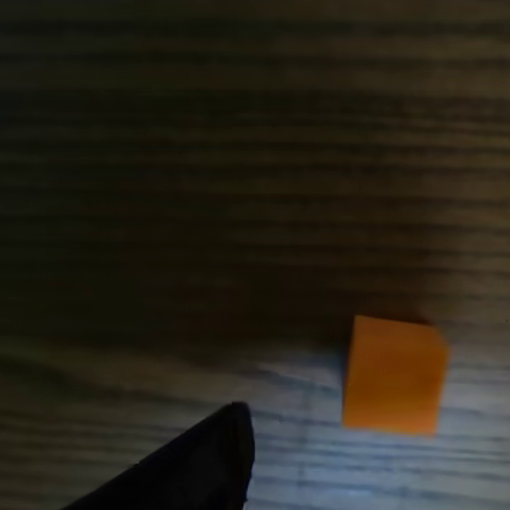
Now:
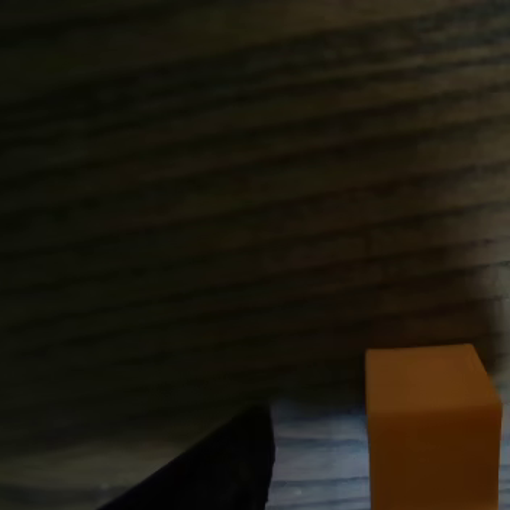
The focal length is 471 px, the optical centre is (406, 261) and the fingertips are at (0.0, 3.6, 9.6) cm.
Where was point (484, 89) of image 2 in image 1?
[469, 149]
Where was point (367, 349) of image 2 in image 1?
[354, 315]
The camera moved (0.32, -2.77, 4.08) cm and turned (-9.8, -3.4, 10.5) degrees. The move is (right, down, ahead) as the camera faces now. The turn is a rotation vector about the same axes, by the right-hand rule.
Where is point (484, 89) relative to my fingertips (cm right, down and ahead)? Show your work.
Same point in image 1: (469, 149)
Lens distortion: small
Corrected for the turn = (469, 149) rotated by (9.8, 3.4, -10.5) degrees = (472, 45)
Disparity in y = 45 − 89 = -44 px
Pixels from centre = 45 − 261 = -216 px
Depth = (focal length × move down − pixels from centre × move ahead) / disparity = (471 × (-2.77) − (-216) × 4.08) / (-44) = (-1304.67 − (-881.28)) / (-44) = -423.39 / (-44) = 9.6 cm
Right of the camera = (x − centre x) × depth / focal length = (484 − 406) × 9.6 / 471 = 1.6 cm
Down from the camera = (y − centre y) × depth / focal length = (89 − 261) × 9.6 / 471 = -3.5 cm
From the fingertips = (right, down, depth) − fingertips = (1.6, -3.5, 9.6) − (0.0, 3.6, 9.6) = (1.6, -7.1, 0.0) cm
Between the fingers? no
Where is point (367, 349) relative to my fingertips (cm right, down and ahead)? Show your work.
Same point in image 1: (354, 315)
Lens distortion: small
Corrected for the turn = (354, 315) rotated by (9.8, 3.4, -10.5) degrees = (386, 240)
Disparity in y = 240 − 349 = -109 px
Pixels from centre = 240 − 261 = -21 px
Depth = (focal length × move down − pixels from centre × move ahead) / disparity = (471 × (-2.77) − (-21) × 4.08) / (-109) = (-1304.67 − (-85.68)) / (-109) = -1218.99 / (-109) = 11.2 cm
Right of the camera = (x − centre x) × depth / focal length = (367 − 406) × 11.2 / 471 = -0.9 cm
Down from the camera = (y − centre y) × depth / focal length = (349 − 261) × 11.2 / 471 = 2.1 cm
From the fingertips = (right, down, depth) − fingertips = (-0.9, 2.1, 11.2) − (0.0, 3.6, 9.6) = (-0.9, -1.5, 1.6) cm
Between the fingers? no
